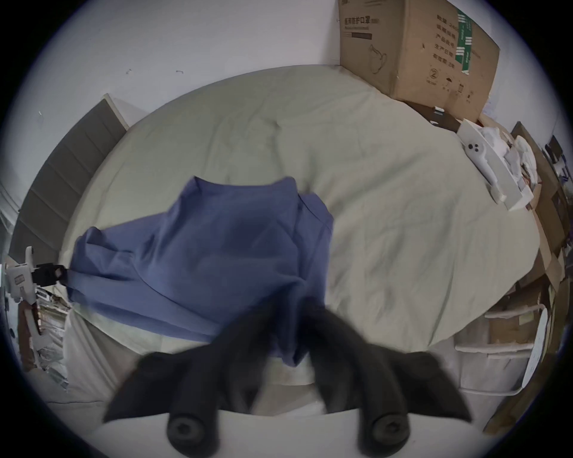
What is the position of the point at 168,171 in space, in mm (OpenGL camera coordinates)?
(-243, 120, -282)

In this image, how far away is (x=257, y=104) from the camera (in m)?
0.366

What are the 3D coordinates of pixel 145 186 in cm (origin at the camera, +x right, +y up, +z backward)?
(-30.5, 9.3, -27.6)

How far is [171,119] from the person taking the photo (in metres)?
0.463

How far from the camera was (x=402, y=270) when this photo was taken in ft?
0.504

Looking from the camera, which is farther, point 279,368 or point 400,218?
point 400,218

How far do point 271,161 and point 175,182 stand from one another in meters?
0.182

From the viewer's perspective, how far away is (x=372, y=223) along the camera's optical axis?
0.183m

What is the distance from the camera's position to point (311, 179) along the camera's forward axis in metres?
0.218

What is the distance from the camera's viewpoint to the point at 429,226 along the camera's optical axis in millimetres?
170

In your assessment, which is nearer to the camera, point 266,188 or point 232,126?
point 266,188

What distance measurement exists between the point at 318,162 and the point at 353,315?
0.204 m

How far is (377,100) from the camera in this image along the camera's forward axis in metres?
0.343

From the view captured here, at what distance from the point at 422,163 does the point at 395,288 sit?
230 mm

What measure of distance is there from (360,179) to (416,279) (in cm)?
14.6

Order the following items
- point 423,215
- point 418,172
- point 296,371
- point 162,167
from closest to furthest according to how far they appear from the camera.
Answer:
point 296,371 → point 423,215 → point 418,172 → point 162,167

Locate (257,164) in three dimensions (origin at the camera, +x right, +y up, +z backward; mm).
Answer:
(-45, 100, -246)

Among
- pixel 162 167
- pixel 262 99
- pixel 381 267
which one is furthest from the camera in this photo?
pixel 262 99

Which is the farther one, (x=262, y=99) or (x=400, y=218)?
(x=262, y=99)

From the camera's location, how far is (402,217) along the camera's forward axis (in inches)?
7.14

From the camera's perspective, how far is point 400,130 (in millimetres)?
268

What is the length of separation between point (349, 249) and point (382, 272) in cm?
4.3

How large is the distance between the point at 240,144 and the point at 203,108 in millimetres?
359
